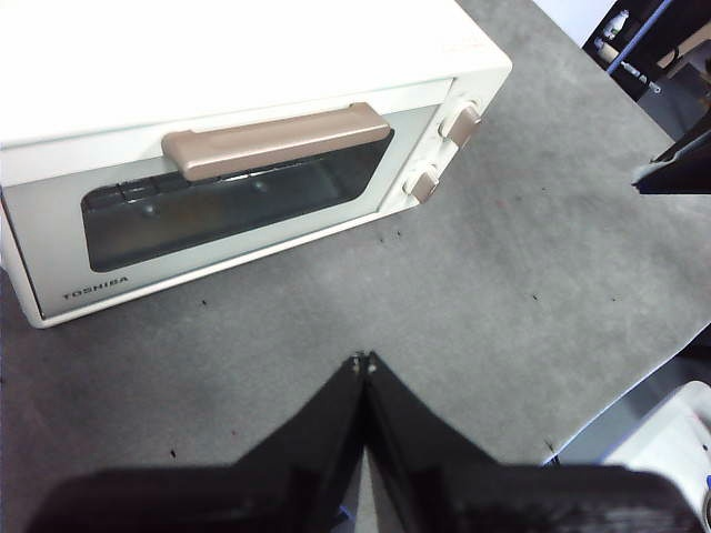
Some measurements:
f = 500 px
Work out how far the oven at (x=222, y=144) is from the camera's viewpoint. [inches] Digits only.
10.2

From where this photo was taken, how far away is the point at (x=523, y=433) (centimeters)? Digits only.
45.9

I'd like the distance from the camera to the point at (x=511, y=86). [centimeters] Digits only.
78.2

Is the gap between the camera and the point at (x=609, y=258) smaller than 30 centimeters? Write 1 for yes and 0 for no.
0

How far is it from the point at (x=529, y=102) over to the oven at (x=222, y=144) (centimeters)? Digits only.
63.6

